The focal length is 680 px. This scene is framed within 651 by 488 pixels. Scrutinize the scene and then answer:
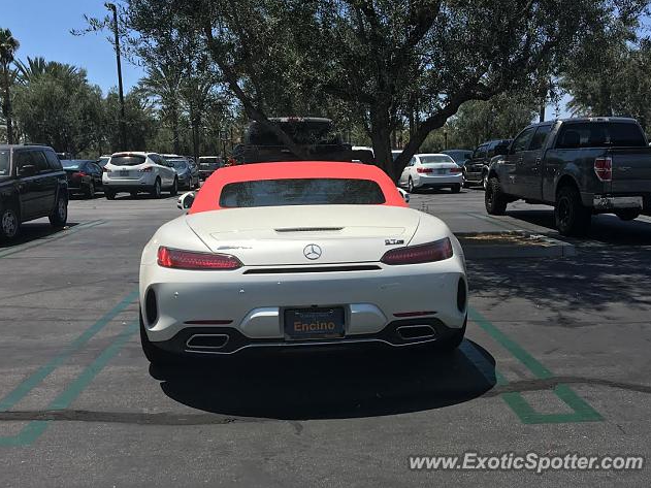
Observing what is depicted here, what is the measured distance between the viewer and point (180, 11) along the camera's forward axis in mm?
8966

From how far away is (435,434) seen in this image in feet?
12.6

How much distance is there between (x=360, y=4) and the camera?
8.28 meters

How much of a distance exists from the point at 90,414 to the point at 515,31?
681 cm

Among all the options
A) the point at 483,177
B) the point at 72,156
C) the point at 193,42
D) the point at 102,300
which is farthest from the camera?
the point at 72,156

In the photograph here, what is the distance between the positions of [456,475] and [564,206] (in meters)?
9.30

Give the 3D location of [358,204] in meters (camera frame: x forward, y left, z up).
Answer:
(5.30, -0.26, 0.31)

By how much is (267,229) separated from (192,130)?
853 cm

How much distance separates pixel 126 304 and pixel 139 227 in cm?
741

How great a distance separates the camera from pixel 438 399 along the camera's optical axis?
14.3ft

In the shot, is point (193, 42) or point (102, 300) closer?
point (102, 300)

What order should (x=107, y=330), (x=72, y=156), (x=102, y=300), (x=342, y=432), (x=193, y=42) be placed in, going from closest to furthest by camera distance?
(x=342, y=432), (x=107, y=330), (x=102, y=300), (x=193, y=42), (x=72, y=156)

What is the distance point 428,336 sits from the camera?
171 inches

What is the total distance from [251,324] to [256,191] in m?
1.68

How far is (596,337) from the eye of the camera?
5.73m

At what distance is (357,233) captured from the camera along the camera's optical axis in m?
4.28

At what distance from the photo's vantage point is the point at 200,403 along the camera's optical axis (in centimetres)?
437

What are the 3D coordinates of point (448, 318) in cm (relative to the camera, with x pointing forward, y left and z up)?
(434, -79, -48)

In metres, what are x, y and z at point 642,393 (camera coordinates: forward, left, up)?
(4.42, -2.07, -0.98)

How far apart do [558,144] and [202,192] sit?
27.9 feet

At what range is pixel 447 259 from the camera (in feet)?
14.3

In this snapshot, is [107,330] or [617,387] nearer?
[617,387]

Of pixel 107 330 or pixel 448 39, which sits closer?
pixel 107 330
